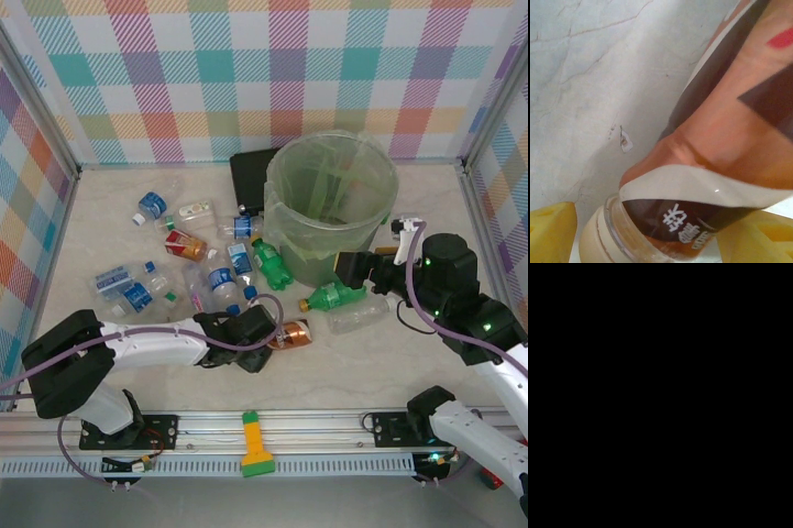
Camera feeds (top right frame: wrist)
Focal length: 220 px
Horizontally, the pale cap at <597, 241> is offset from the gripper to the left.
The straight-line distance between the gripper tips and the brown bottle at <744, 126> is 6.1 cm.
